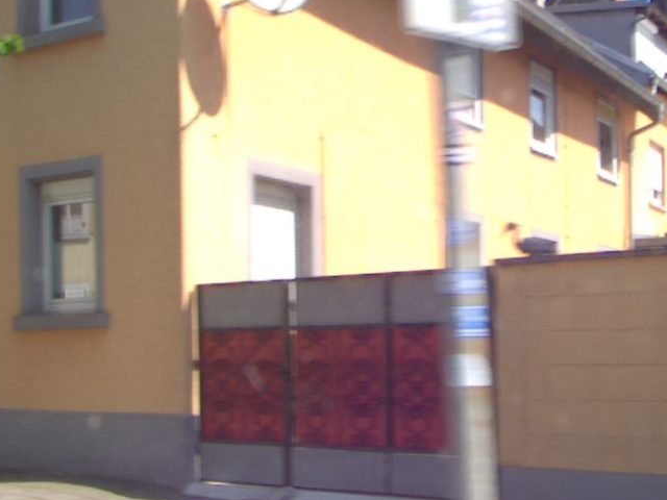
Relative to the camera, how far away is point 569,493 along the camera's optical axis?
7.30 metres

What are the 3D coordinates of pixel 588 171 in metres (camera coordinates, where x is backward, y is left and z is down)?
(-18.39, -4.61, -1.37)

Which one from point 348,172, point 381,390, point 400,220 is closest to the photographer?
point 381,390

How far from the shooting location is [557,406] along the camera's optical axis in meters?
7.44

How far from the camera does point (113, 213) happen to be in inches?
412

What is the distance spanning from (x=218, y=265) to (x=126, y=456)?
2030 millimetres

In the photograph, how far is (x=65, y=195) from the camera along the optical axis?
11.2m

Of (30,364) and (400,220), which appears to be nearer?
(30,364)

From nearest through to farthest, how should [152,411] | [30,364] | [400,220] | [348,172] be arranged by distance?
[152,411] → [30,364] → [348,172] → [400,220]

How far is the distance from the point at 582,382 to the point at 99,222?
5.38 meters

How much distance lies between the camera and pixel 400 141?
1320 cm

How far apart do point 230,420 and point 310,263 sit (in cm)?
250

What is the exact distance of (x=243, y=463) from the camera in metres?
9.37

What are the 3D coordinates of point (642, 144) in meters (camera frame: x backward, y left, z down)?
(-20.85, -6.33, -2.08)

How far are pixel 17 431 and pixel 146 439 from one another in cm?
191

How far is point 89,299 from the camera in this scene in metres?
12.9

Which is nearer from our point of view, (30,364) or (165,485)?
(165,485)

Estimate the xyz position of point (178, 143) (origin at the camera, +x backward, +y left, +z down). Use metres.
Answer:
(-10.00, 1.45, -0.96)

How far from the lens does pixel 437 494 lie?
320 inches

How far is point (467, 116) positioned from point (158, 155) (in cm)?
730

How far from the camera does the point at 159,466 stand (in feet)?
32.2

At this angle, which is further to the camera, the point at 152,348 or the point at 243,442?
the point at 152,348

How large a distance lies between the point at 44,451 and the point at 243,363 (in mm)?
2693
